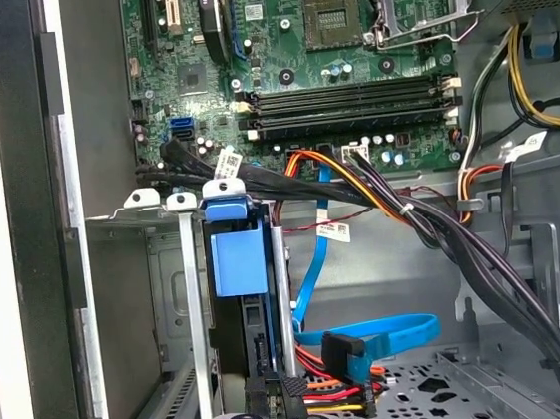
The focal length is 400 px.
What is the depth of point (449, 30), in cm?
28.5
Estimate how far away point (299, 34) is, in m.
0.30
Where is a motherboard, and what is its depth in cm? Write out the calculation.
Location: (265, 79)
Edges: (129, 86), (458, 86)
Span in the image = 458 - 129 = 329 px
Actual span: about 24.1 cm
Distance from the camera = focal length * actual span / span in the image = 400 * 24.1 / 329 = 29.3 cm
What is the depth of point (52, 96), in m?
0.15
